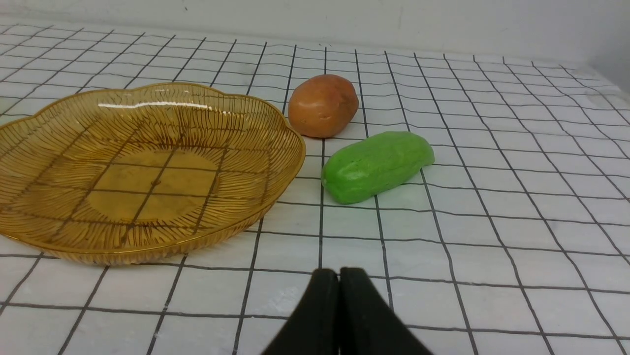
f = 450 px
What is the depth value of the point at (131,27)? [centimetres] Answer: I'd estimate 73.6cm.
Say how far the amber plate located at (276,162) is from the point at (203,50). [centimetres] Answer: Approximately 34.6cm.
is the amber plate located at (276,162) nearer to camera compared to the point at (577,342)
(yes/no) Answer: no
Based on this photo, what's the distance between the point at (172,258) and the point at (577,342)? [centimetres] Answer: Approximately 27.6cm.
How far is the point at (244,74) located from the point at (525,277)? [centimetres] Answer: roughly 43.6cm
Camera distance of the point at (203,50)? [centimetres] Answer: Maybe 66.9cm.
